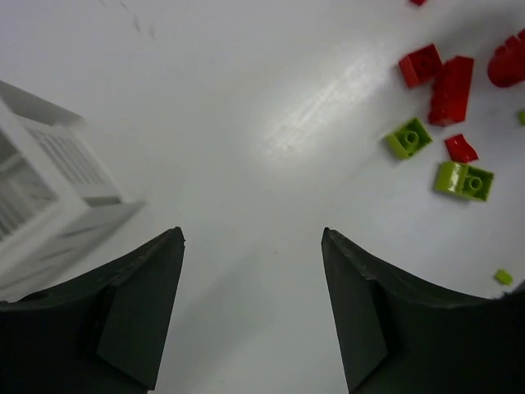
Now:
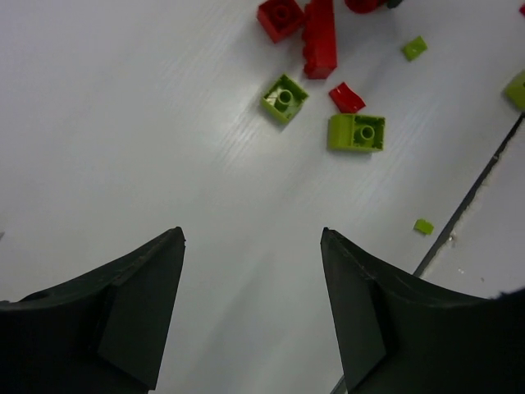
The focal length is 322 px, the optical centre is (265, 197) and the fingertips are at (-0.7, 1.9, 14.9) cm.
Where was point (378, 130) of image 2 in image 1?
[485, 184]
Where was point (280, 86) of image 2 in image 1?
[410, 127]
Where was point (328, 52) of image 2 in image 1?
[459, 106]
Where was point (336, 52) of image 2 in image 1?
[466, 109]
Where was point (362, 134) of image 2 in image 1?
[470, 183]
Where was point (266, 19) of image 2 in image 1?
[411, 66]
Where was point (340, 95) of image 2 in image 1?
[456, 145]
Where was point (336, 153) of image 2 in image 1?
[437, 194]
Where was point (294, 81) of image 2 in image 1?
[423, 126]
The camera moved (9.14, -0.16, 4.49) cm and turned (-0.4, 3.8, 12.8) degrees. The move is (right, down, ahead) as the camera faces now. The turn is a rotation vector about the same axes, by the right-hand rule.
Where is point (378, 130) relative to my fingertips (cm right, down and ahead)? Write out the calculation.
In image 1: (485, 184)
Lens distortion: small
With the camera's turn undone = (485, 184) rotated by (0.4, -3.8, -12.8) degrees = (447, 138)
Shift in x = 447 - 378 = 69 px
Pixels from centre = 447 - 265 = 182 px
Depth = (focal length · move right - pixels from centre · move ahead) / shift = (322 · 9.14 - 182 · 4.49) / 69 = (2943.08 - 817.18) / 69 = 2125.9 / 69 = 30.8 cm
Right of the camera = (x - centre x) · depth / focal length = (378 - 265) · 30.8 / 322 = 10.8 cm
Down from the camera = (y - centre y) · depth / focal length = (130 - 197) · 30.8 / 322 = -6.4 cm
Offset = (right, down, depth) - fingertips = (10.8, -6.4, 30.8) - (-0.7, 1.9, 14.9) = (11.5, -8.3, 15.9) cm
If I closed now, would that point be between the fingertips? no
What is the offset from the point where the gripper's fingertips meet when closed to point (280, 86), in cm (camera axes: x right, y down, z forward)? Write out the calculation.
In image 1: (410, 127)
Lens distortion: small
With the camera's turn undone = (410, 127) rotated by (0.4, -3.8, -12.8) degrees = (367, 99)
Shift in x = 367 - 280 = 87 px
Pixels from centre = 367 - 265 = 102 px
Depth = (focal length · move right - pixels from centre · move ahead) / shift = (322 · 9.14 - 102 · 4.49) / 87 = (2943.08 - 457.98) / 87 = 2485.1 / 87 = 28.6 cm
Right of the camera = (x - centre x) · depth / focal length = (280 - 265) · 28.6 / 322 = 1.3 cm
Down from the camera = (y - centre y) · depth / focal length = (86 - 197) · 28.6 / 322 = -9.9 cm
Offset = (right, down, depth) - fingertips = (1.3, -9.9, 28.6) - (-0.7, 1.9, 14.9) = (2.0, -11.8, 13.7) cm
If I closed now, would that point be between the fingertips? no
